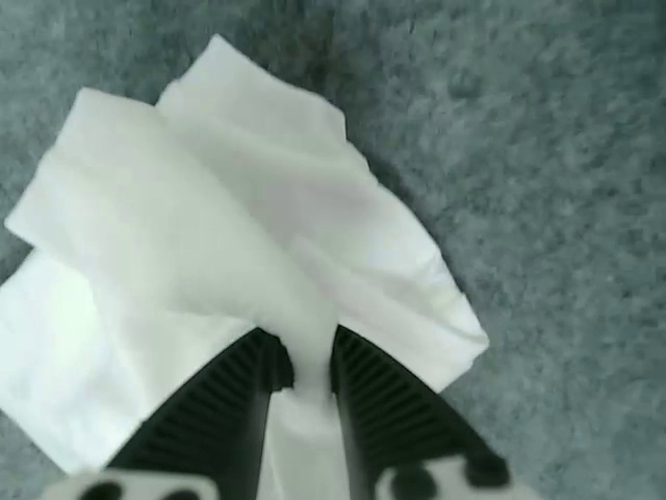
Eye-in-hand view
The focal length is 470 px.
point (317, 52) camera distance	15.4 cm.
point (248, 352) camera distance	12.1 cm.
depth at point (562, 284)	17.2 cm.
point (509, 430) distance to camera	18.3 cm.
